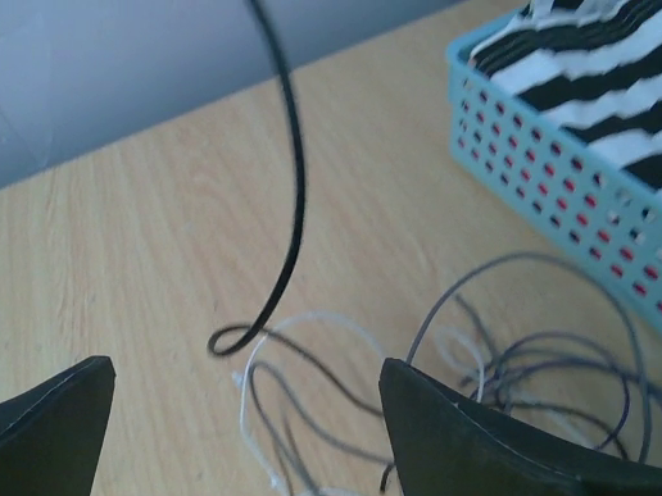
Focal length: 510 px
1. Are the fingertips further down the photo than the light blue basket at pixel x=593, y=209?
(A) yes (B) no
A
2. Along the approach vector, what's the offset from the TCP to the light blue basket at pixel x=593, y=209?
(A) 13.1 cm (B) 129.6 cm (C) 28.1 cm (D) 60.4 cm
A
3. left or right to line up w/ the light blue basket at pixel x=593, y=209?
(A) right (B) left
A
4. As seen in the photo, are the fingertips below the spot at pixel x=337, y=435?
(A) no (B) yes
A
